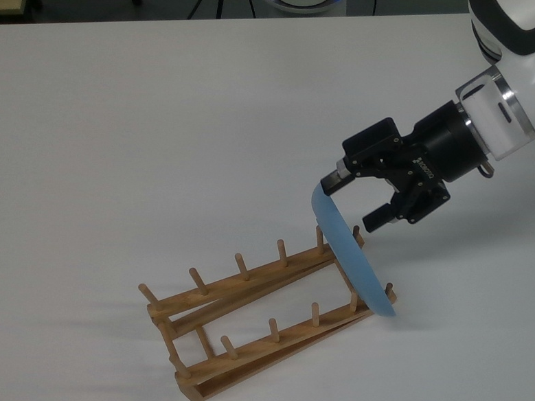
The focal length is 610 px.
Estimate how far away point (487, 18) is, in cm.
60.2
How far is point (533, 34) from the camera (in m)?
0.581
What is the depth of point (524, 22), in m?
0.579
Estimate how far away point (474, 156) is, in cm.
63.0
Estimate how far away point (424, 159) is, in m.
0.650
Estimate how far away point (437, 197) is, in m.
0.704
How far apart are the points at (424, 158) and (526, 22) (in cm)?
16.4
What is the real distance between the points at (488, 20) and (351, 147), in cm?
18.3
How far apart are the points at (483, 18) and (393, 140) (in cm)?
15.0
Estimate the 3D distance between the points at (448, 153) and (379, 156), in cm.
7.8
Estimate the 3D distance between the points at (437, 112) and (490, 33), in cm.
9.4
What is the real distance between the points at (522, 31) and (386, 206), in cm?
24.2
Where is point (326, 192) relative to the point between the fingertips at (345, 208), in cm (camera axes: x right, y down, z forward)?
-2.0, -1.4, -4.3
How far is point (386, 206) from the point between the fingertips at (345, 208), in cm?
5.5
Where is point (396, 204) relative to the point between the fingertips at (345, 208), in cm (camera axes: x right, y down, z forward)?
5.9, -0.6, 2.4
